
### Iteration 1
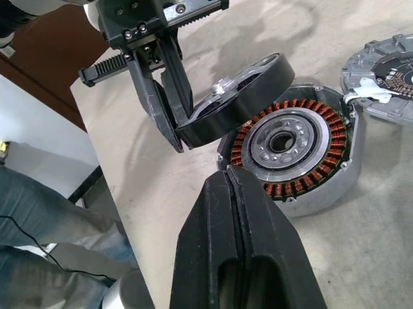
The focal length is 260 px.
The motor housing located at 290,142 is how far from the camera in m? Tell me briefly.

Estimated at 0.156 metres.

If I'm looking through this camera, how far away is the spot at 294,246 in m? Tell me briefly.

Estimated at 0.063 metres.

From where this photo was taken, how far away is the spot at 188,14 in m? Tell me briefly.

0.160 metres or so.

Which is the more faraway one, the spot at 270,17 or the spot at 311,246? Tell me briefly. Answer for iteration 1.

My answer is the spot at 270,17.


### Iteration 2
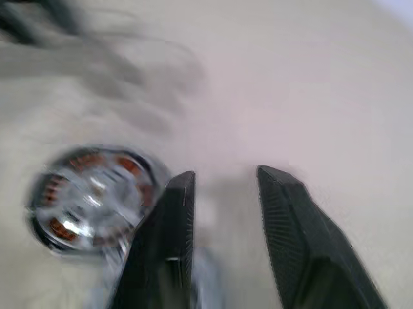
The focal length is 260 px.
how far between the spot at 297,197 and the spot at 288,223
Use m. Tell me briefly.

It's about 0.008 metres.

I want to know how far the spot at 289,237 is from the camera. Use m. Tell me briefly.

0.067 metres or so.

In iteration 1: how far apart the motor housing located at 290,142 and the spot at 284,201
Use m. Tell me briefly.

Around 0.038 metres.


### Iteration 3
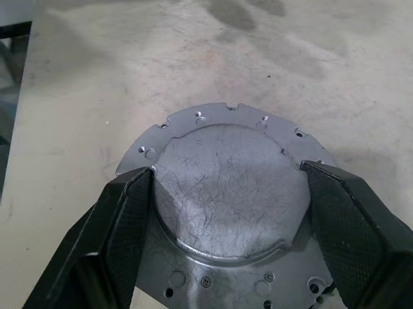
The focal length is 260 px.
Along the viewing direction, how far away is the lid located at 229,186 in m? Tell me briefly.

Looks like 0.095 metres.

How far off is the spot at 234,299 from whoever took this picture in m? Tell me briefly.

It's roughly 0.079 metres from the lens.


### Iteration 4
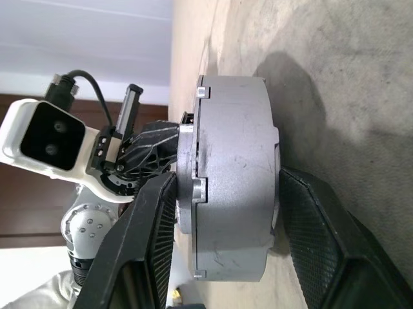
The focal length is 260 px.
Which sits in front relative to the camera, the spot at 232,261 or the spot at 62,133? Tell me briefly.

The spot at 232,261, I think.

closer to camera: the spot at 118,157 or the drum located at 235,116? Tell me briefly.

The drum located at 235,116 is closer.

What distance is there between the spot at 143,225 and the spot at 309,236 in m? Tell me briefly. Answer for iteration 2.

Around 0.043 metres, point to point.

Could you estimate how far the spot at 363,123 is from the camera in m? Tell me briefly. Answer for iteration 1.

0.166 metres.

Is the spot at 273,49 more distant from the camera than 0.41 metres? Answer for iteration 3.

no

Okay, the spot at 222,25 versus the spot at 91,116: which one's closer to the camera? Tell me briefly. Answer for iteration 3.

the spot at 91,116

